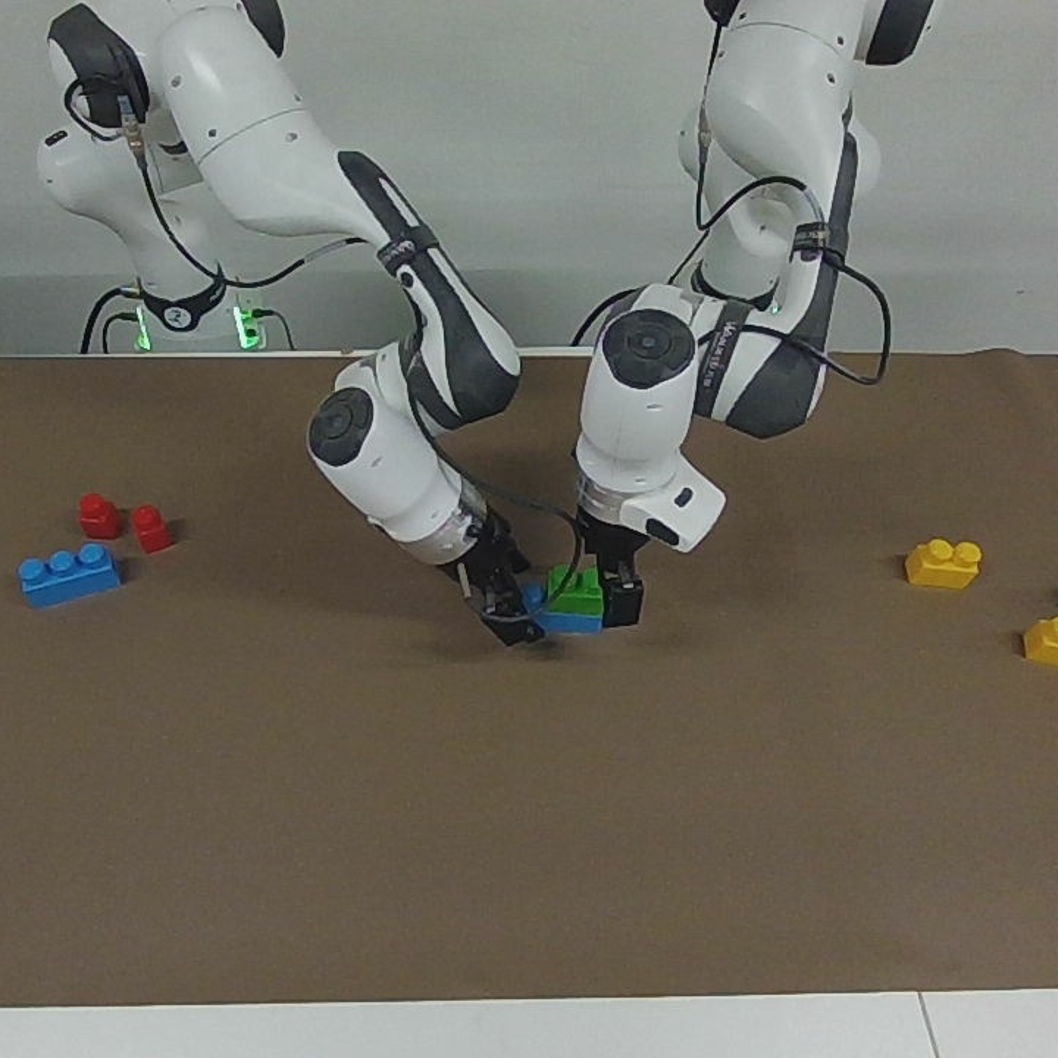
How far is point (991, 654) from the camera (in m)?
0.99
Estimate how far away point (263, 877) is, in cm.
84.2
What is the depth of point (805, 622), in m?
1.01
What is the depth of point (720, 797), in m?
0.90
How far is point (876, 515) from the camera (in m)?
1.10
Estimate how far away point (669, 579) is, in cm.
103.7
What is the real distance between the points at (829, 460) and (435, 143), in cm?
96.4
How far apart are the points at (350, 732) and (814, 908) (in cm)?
47.2
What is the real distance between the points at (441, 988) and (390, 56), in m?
1.42
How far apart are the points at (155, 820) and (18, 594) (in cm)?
31.4
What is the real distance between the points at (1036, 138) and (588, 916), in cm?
171.3
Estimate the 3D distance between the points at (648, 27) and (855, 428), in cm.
81.1
